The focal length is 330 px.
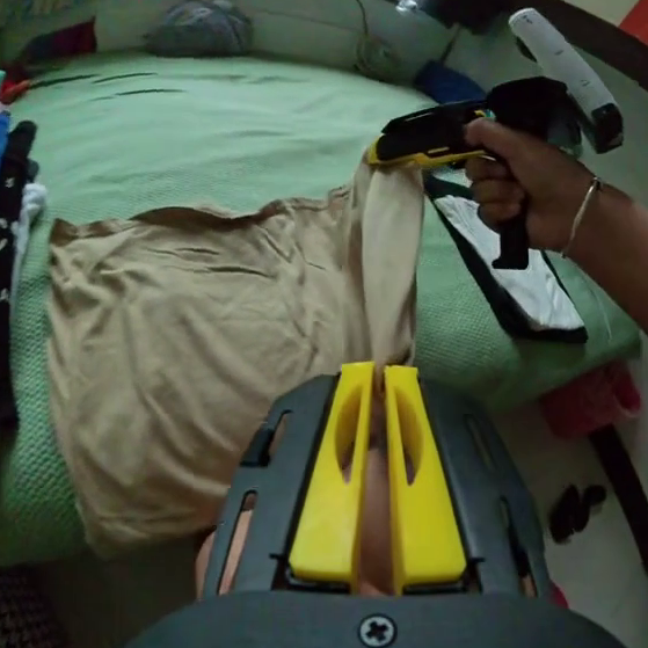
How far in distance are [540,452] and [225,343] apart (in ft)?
3.733

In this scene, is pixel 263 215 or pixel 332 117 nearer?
pixel 263 215

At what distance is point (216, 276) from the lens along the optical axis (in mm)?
364

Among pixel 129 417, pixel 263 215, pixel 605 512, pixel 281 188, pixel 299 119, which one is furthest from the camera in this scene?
pixel 605 512

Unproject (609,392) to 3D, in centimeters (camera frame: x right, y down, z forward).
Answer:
(89.2, 18.1, 75.1)

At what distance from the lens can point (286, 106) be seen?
2.541ft

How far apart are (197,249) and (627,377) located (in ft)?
4.379

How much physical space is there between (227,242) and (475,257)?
0.386 m

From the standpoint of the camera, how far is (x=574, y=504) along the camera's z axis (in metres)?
0.794

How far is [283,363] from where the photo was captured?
0.326 m

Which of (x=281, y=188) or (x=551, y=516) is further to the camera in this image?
(x=551, y=516)

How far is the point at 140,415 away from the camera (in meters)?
0.269

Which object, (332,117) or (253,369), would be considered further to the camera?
(332,117)

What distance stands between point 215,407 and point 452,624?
28.3 cm

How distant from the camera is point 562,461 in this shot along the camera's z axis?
0.928 meters

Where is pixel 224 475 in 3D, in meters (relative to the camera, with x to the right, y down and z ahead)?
(-0.096, 0.134, 0.274)

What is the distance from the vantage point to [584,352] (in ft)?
1.766

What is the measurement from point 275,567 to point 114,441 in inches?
10.81

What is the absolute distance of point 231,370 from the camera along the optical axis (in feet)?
1.018

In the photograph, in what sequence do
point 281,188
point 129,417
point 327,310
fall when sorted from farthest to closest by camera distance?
1. point 281,188
2. point 327,310
3. point 129,417

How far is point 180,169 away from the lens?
0.470 metres

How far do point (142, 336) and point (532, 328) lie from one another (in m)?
0.527

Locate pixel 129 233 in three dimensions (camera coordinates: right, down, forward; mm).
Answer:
(-236, -115, 361)
